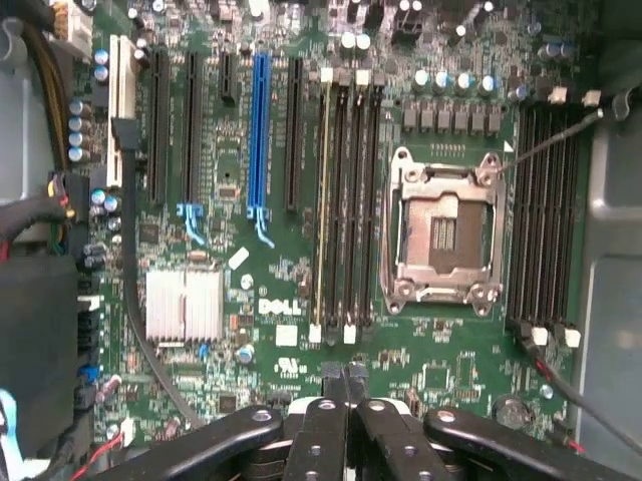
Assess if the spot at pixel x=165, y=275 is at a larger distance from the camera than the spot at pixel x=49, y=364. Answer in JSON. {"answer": true}
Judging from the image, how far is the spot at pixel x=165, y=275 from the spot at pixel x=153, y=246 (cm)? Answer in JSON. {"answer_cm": 2.1}
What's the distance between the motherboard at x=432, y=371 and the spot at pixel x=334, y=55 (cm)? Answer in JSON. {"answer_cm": 20.8}
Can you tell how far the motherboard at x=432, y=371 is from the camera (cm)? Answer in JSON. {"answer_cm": 25.3}
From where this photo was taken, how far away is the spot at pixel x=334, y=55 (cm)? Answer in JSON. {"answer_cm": 24.1}
